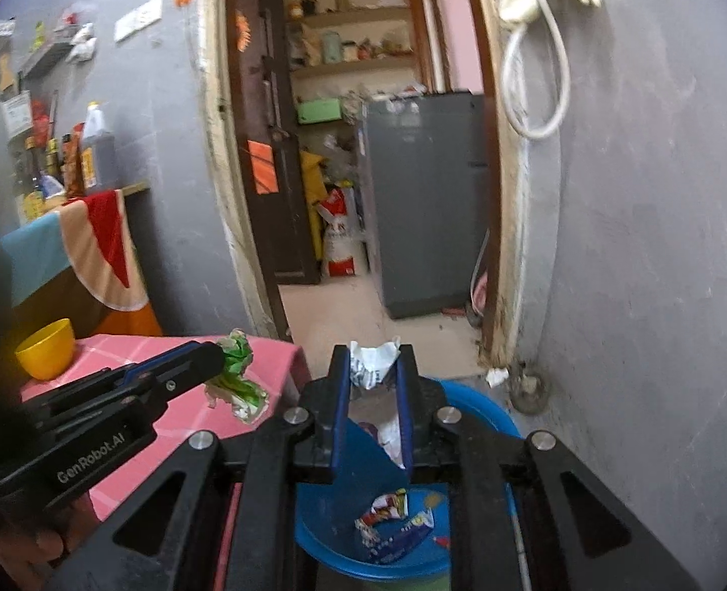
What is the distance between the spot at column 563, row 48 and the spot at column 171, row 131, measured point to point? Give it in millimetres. 903 mm.
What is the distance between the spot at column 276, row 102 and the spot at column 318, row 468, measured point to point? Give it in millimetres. 1551 mm.
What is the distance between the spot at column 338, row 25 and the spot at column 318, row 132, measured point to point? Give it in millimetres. 811 mm.
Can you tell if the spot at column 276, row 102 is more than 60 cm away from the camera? Yes.
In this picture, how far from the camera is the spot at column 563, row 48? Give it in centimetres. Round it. 36 cm.
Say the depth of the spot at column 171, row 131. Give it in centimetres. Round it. 57 cm.
